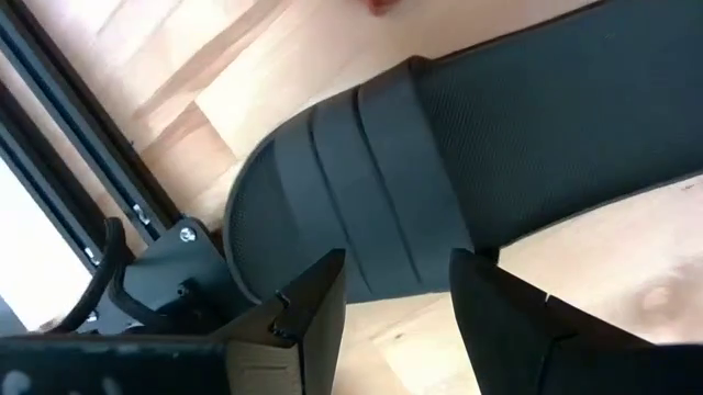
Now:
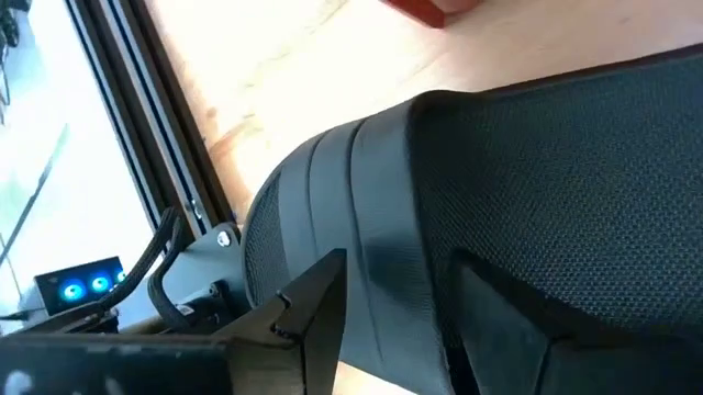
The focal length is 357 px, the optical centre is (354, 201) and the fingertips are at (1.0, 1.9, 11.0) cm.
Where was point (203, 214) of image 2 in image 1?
[153, 218]
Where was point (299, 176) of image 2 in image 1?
[301, 143]
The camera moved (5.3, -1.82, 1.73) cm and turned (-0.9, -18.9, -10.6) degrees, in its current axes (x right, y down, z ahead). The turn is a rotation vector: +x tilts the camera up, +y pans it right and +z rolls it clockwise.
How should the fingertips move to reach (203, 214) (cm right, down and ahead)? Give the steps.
Same point in image 1: (153, 218)
Lens distortion: small
Corrected for the turn = (153, 218) rotated by (0.9, 18.9, 10.6) degrees = (288, 188)
Parallax in x = 288 − 203 = 85 px
Pixels from centre = 288 − 354 = -66 px
Depth = (focal length × move right − pixels from centre × move ahead) ÷ parallax = (357 × 5.3 − (-66) × 1.73) ÷ 85 = (1892.1 − (-114.18)) ÷ 85 = 2006.28 ÷ 85 = 23.6 cm
Right of the camera = (x − centre x) × depth ÷ focal length = (203 − 354) × 23.6 ÷ 357 = -10.0 cm
Down from the camera = (y − centre y) × depth ÷ focal length = (214 − 201) × 23.6 ÷ 357 = 0.9 cm
From the fingertips = (right, down, depth) − fingertips = (-10.0, 0.9, 23.6) − (1.0, 1.9, 11.0) = (-11.0, -1.0, 12.6) cm
Between the fingers? no
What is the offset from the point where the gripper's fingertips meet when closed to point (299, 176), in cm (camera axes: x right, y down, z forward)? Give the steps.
Same point in image 1: (301, 143)
Lens distortion: small
Corrected for the turn = (301, 143) rotated by (0.9, 18.9, 10.6) degrees = (432, 139)
Parallax in x = 432 − 299 = 133 px
Pixels from centre = 432 − 354 = 78 px
Depth = (focal length × move right − pixels from centre × move ahead) ÷ parallax = (357 × 5.3 − 78 × 1.73) ÷ 133 = (1892.1 − 134.94) ÷ 133 = 1757.16 ÷ 133 = 13.2 cm
Right of the camera = (x − centre x) × depth ÷ focal length = (299 − 354) × 13.2 ÷ 357 = -2.0 cm
Down from the camera = (y − centre y) × depth ÷ focal length = (176 − 201) × 13.2 ÷ 357 = -0.9 cm
From the fingertips = (right, down, depth) − fingertips = (-2.0, -0.9, 13.2) − (1.0, 1.9, 11.0) = (-3.0, -2.8, 2.2) cm
Between the fingers? no
